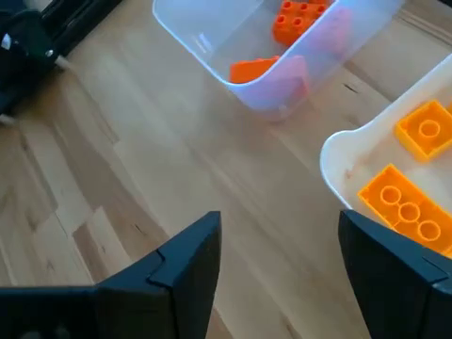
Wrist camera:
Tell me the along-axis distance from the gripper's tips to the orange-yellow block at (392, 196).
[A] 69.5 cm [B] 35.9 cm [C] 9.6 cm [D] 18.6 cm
C
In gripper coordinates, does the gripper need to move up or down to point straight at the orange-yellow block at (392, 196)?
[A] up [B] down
B
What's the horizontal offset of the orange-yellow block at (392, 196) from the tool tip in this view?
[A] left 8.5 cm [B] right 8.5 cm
B
